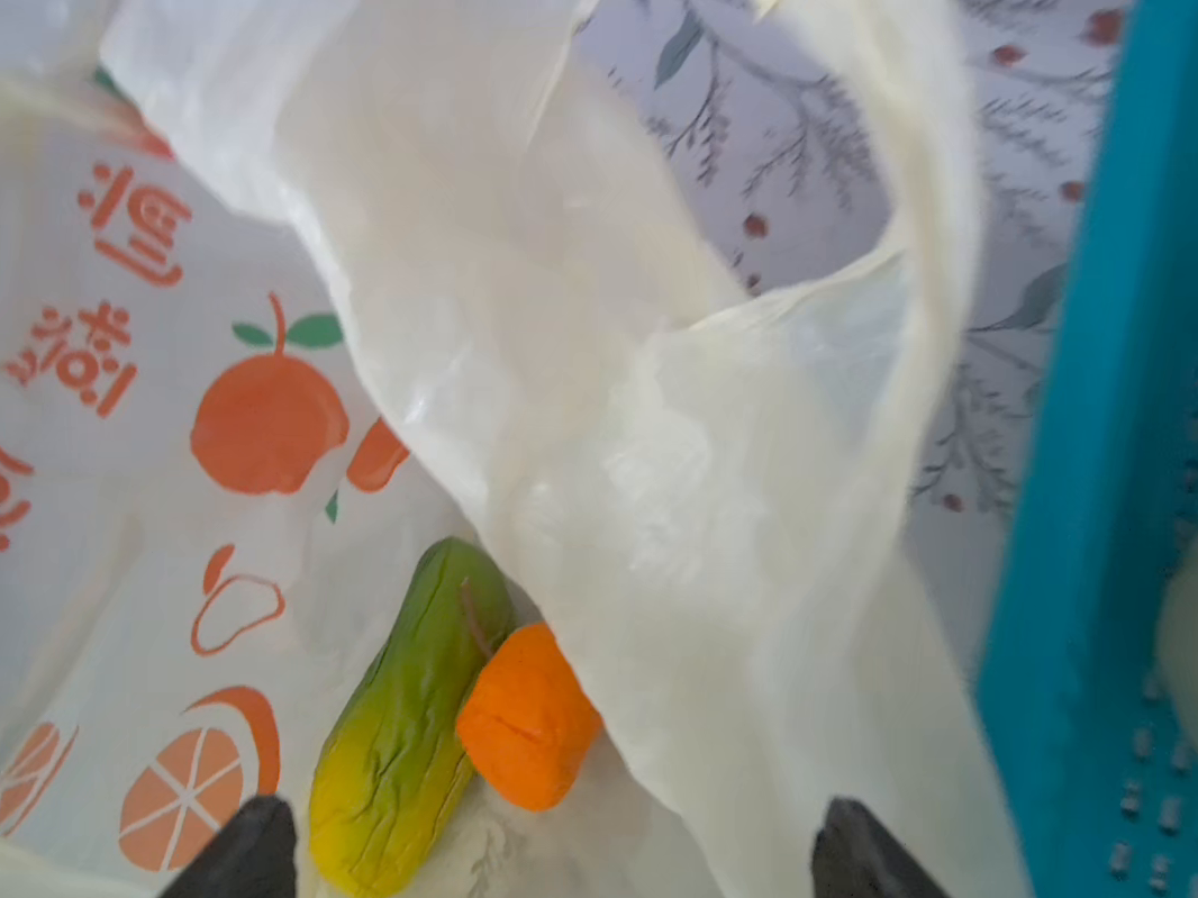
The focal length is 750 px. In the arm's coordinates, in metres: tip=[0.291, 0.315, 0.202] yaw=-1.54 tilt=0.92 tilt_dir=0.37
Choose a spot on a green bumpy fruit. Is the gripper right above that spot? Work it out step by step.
Green bumpy fruit: at (395, 771)
Where the gripper would land: (774, 774)
Error right in the picture ≈ -0.102 m
Error up in the picture ≈ 0.002 m
Picture right, in the arm's axes = (cos(yaw), sin(yaw)) = (cos(-1.54), sin(-1.54)) = (0.031, -1.000)
Picture up, in the arm's axes = (-sin(yaw), cos(yaw)) = (1.000, 0.031)
Move = error right · picture right + error up · picture up = -0.102 · (0.031, -1.000) + 0.002 · (1.000, 0.031) = (-0.001, 0.102) m
Goal = tip + move = (0.291, 0.315) + (-0.001, 0.102) = (0.290, 0.417) m
Length of the move = √((-0.001)² + 0.102²) = 0.102 m
Lined up (within 0.02 m)? 0.102 ≥ 0.02, so no
